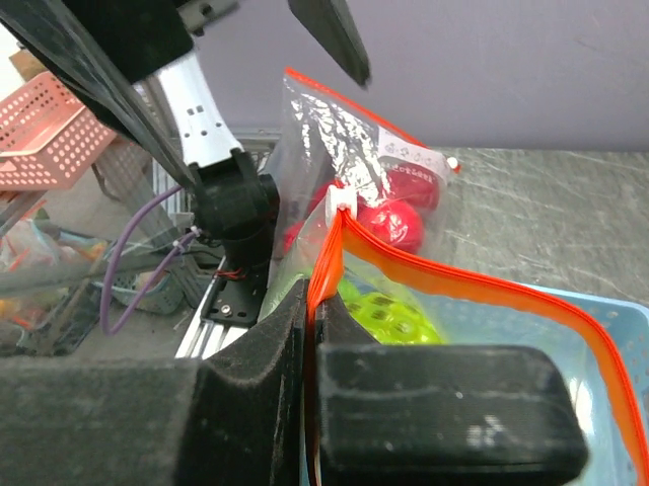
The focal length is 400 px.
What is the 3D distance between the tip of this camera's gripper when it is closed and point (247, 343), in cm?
6.5

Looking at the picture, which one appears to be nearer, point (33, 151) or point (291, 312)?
point (291, 312)

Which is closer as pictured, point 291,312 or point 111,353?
point 291,312

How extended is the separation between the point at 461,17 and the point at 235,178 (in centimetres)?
37.1

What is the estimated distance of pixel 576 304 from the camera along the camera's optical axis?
13.41 inches

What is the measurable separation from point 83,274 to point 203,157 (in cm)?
61.4

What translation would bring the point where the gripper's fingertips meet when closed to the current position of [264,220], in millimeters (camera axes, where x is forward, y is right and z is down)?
(274, -69, -38)

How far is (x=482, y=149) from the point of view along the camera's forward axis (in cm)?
61.6

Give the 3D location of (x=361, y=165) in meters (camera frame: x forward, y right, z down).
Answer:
(0.431, 0.032, -0.081)

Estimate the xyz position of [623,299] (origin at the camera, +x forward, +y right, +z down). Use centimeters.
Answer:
(42.1, 31.1, 6.3)

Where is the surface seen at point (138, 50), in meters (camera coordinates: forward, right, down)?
(0.183, -0.090, -0.088)

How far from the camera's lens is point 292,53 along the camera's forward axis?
1.989 feet

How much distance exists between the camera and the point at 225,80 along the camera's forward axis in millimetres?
666

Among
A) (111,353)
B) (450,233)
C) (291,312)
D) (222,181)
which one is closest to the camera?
(291,312)

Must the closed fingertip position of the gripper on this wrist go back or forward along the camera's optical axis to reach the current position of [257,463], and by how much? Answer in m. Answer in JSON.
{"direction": "back", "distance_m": 0.101}

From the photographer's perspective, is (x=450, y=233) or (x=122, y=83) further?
(x=450, y=233)

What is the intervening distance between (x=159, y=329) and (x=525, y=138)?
4.217ft

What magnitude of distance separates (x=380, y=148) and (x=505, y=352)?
0.42 m

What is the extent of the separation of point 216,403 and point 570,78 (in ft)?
2.16

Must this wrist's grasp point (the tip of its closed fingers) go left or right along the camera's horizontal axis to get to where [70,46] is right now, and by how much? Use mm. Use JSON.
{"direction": "left", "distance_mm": 88}

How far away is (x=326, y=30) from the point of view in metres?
0.17

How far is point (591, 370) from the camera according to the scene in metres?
0.37

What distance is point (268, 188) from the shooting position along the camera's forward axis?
409 mm

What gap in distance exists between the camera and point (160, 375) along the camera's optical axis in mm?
33

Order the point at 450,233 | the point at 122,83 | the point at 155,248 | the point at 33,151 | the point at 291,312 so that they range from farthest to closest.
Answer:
the point at 155,248 > the point at 33,151 > the point at 450,233 > the point at 122,83 > the point at 291,312

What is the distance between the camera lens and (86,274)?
850 millimetres

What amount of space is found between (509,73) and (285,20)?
0.33 m
